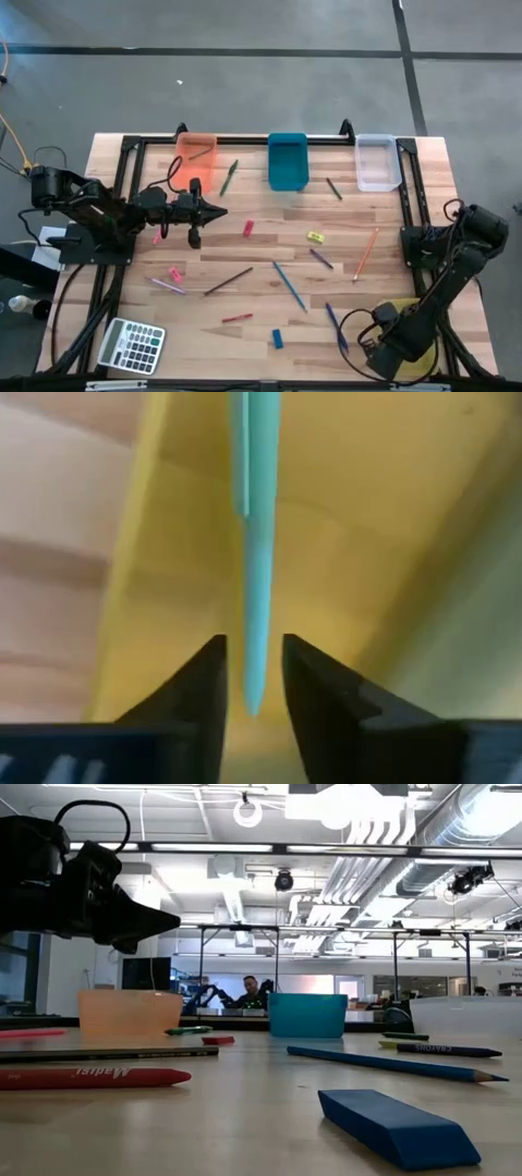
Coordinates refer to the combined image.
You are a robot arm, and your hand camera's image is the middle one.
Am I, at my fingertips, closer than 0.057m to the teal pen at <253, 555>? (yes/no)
Yes
